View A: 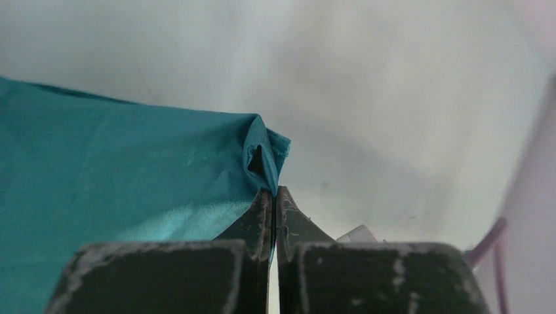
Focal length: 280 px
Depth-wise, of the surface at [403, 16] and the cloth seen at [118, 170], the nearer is the cloth seen at [118, 170].
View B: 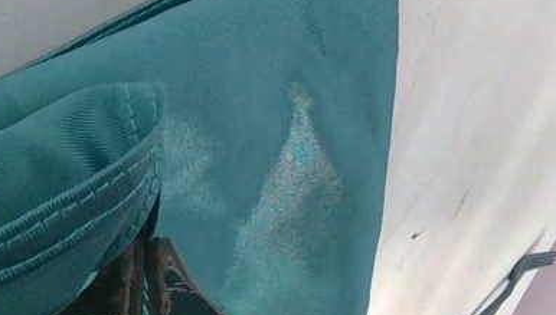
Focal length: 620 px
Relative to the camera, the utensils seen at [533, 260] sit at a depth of 56.4 cm.
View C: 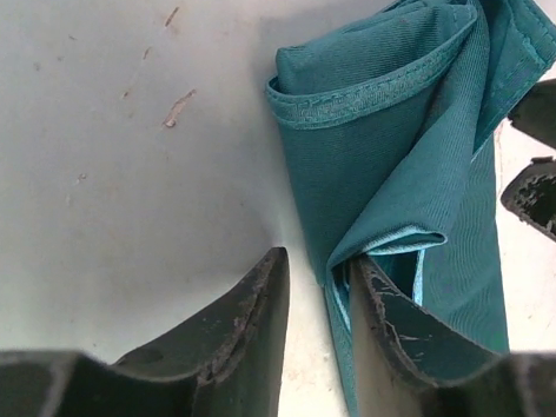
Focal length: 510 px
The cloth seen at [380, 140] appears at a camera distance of 14.1 cm.
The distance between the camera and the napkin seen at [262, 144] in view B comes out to 17.1 cm.
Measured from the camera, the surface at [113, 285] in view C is 12.3 cm away.
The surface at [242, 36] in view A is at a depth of 30.4 cm.
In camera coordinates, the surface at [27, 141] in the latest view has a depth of 10.3 cm.
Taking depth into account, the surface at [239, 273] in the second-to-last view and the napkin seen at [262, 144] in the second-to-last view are 4.4 cm apart.
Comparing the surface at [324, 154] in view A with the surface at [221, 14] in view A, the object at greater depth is the surface at [324, 154] in view A.
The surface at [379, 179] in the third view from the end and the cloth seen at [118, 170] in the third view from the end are 37.5 cm apart.
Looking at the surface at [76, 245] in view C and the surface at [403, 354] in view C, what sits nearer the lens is the surface at [403, 354] in view C.
